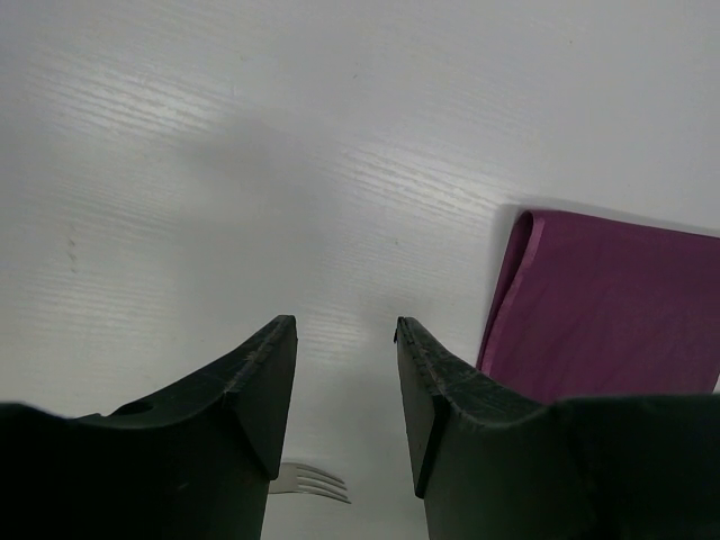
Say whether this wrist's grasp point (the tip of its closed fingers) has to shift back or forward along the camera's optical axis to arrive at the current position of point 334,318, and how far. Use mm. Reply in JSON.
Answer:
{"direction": "forward", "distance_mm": 134}

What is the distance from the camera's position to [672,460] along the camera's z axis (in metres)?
0.031

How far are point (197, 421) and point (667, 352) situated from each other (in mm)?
425

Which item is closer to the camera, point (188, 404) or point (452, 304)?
point (188, 404)

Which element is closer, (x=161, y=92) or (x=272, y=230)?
(x=161, y=92)

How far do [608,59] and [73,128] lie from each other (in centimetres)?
32.2

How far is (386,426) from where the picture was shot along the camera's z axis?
317 mm

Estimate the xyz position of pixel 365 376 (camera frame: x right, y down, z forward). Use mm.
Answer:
(1, 68, 301)

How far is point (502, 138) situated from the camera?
28.2cm

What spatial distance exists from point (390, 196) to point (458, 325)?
10.6cm

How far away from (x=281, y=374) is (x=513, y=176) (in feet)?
0.761

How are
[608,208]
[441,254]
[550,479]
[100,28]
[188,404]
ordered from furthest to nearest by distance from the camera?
[608,208] > [441,254] > [100,28] > [188,404] > [550,479]

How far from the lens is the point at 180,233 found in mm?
243

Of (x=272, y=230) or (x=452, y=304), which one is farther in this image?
(x=452, y=304)

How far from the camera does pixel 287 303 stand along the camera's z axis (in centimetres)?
27.1

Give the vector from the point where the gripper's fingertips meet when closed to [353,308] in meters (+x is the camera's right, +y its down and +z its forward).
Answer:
(0.000, 0.005, 0.135)

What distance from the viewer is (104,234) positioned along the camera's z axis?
23.2cm

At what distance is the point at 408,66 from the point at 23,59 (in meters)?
0.192

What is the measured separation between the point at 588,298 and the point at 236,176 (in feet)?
0.881

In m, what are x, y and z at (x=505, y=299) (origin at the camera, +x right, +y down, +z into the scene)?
(0.101, 0.017, 0.312)

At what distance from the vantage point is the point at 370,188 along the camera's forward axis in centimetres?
26.6

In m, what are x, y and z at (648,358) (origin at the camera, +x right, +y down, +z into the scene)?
(0.242, 0.070, 0.370)

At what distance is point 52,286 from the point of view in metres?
0.232

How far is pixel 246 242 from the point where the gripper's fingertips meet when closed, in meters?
0.127

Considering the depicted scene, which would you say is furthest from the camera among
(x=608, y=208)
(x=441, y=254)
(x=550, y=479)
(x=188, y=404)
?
(x=608, y=208)

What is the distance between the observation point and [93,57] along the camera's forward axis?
0.689 feet

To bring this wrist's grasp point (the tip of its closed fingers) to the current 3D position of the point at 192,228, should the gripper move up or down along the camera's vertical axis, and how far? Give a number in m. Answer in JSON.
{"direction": "up", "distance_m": 0.043}
